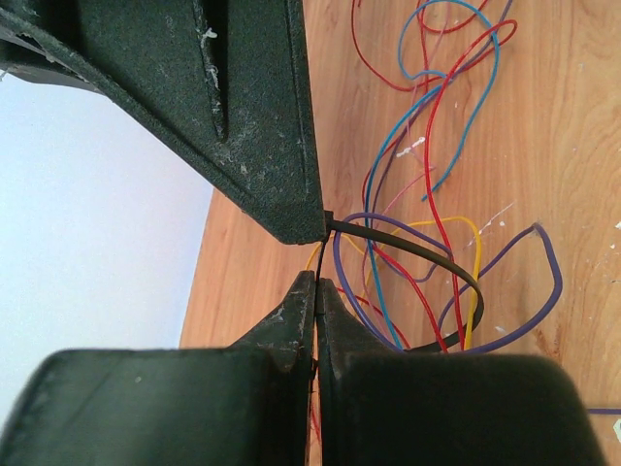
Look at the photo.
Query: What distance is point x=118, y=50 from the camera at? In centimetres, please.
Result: 8.9 centimetres.
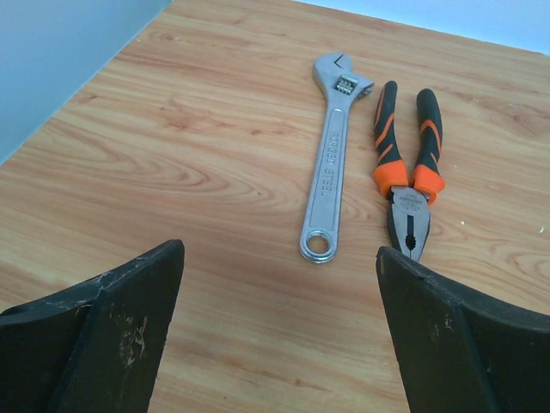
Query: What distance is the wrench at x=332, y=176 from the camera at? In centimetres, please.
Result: 27.0 centimetres.
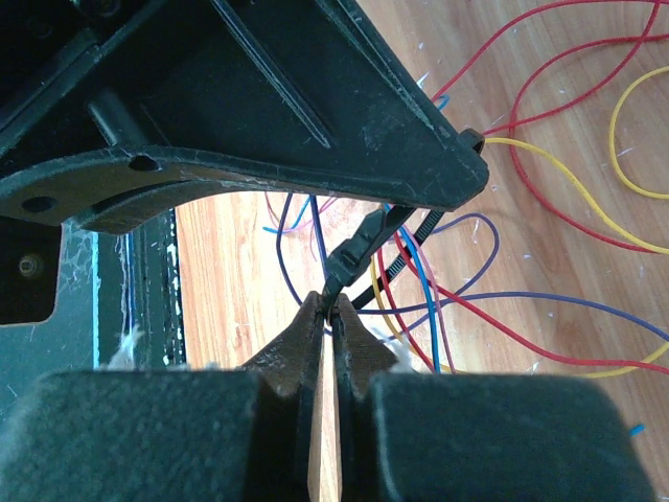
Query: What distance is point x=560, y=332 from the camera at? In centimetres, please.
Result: 18.7 centimetres.
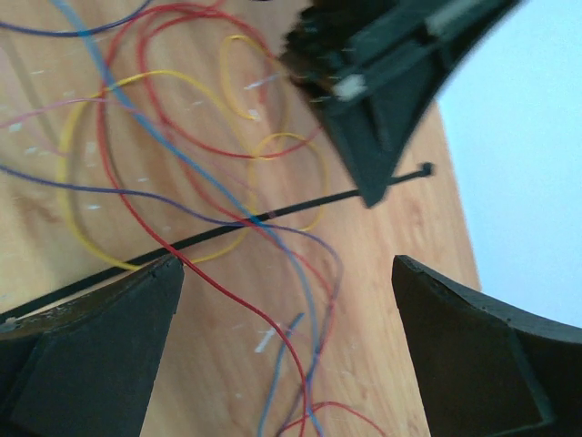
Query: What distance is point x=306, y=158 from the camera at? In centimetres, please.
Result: 29.0 centimetres.
